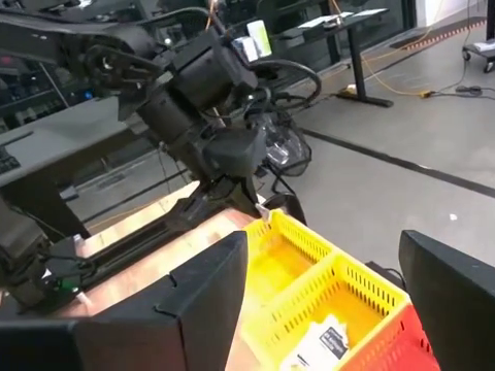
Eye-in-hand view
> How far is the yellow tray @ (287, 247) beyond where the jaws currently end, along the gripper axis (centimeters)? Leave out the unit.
36.8
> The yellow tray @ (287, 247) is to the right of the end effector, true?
No
